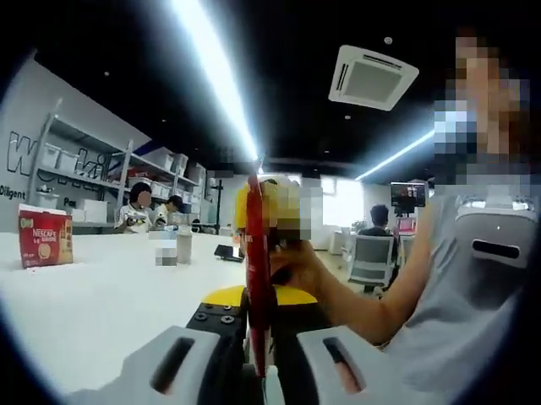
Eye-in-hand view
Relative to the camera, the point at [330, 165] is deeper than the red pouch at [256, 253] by 4.67 metres.
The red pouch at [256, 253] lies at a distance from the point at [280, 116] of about 3.01 metres.
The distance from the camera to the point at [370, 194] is 4.72 metres.
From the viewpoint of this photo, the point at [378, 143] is 3.02 metres away.
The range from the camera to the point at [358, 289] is 1.95 metres.
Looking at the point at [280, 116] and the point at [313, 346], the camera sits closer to the point at [313, 346].
